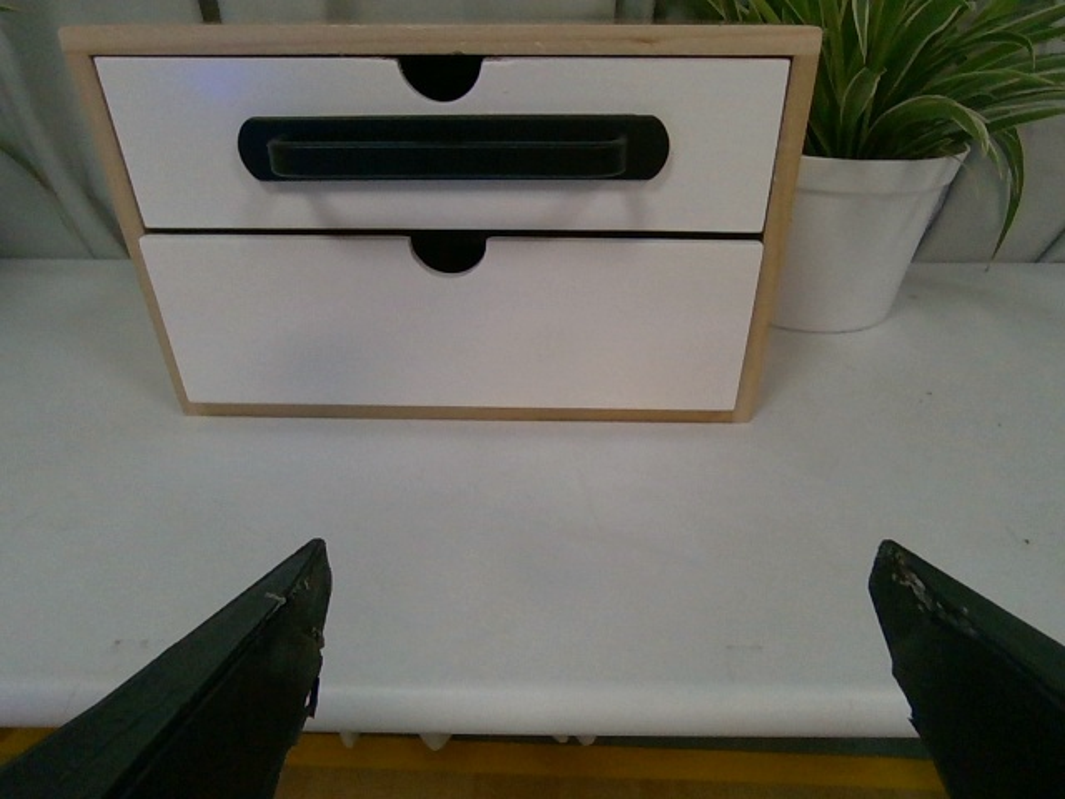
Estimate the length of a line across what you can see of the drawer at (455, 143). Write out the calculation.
Physical span ≈ 31.8 cm
Edge pixels: (118, 140), (775, 146)
Apparent span = √((775 − 118)² + (146 − 140)²) = 657 px
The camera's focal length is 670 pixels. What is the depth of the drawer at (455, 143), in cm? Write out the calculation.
Depth = focal length × physical span ÷ apparent span = 670 × 31.8 ÷ 657 = 32.4 cm
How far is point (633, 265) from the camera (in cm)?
34.4
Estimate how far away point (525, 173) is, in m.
0.298
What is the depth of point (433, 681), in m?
0.253
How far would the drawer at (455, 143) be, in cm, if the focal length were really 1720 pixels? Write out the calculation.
Depth = focal length × physical span ÷ apparent span = 1720 × 31.8 ÷ 657 = 83.3 cm
